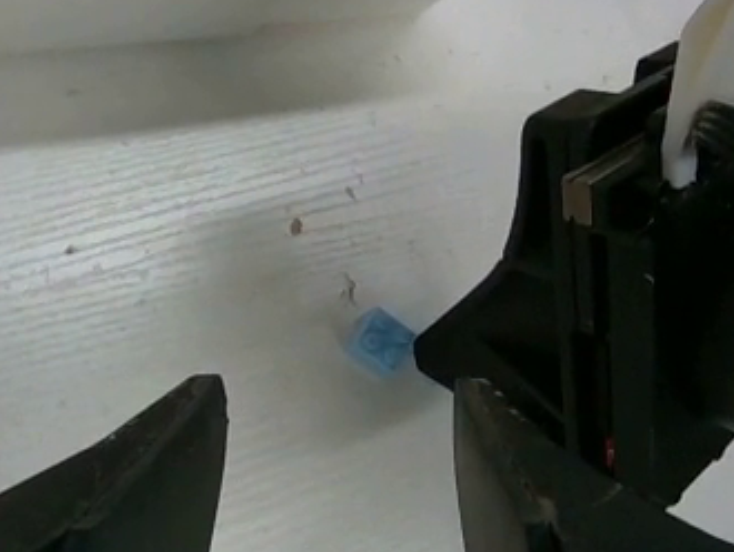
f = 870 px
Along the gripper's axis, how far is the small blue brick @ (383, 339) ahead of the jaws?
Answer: The fingertips would draw level with the small blue brick @ (383, 339) after a forward move of 85 mm.
